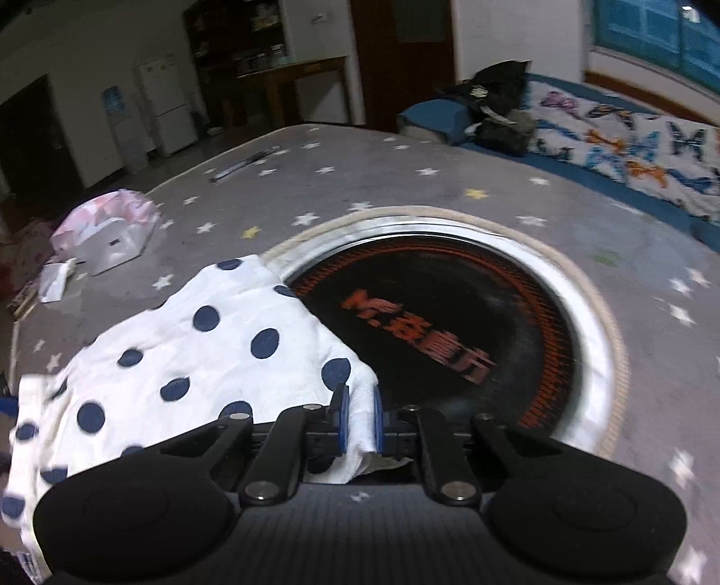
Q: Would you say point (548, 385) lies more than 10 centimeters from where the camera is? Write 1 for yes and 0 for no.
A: 1
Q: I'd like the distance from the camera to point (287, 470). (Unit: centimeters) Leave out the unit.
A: 6.5
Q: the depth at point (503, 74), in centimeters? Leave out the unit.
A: 133.8
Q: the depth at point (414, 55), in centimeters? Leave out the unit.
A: 188.1
